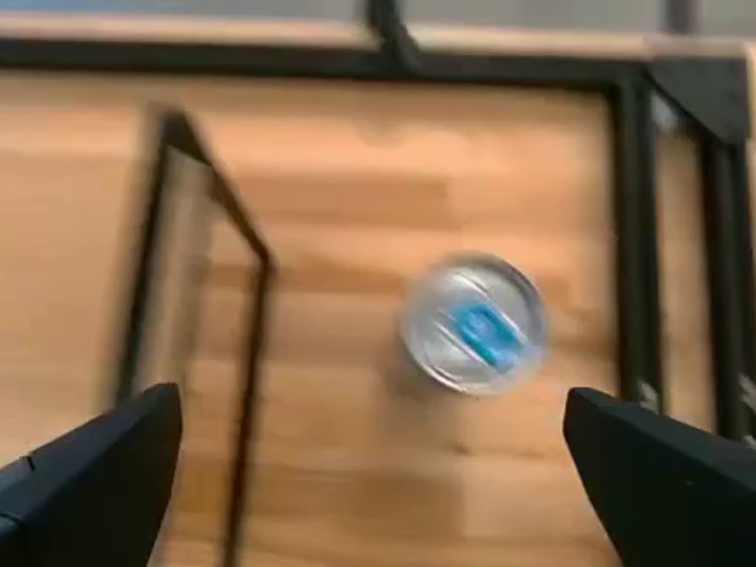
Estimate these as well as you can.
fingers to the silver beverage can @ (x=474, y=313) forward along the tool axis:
0.09 m
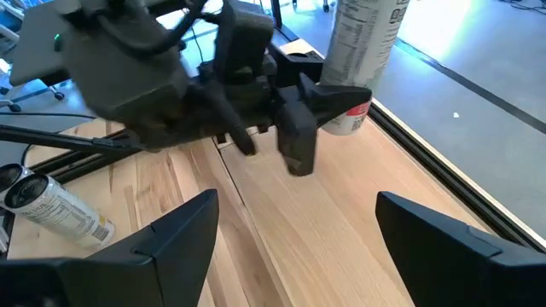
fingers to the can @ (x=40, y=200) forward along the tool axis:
0.22 m
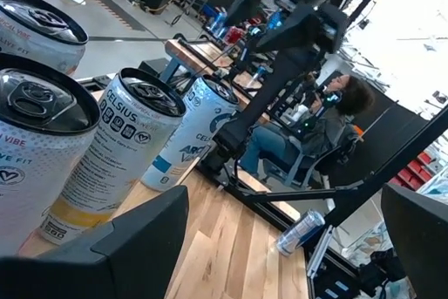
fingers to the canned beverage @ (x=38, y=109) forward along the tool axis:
0.02 m
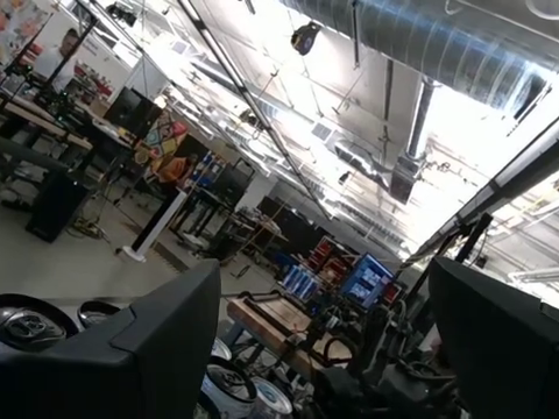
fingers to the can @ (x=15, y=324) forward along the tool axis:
0.07 m
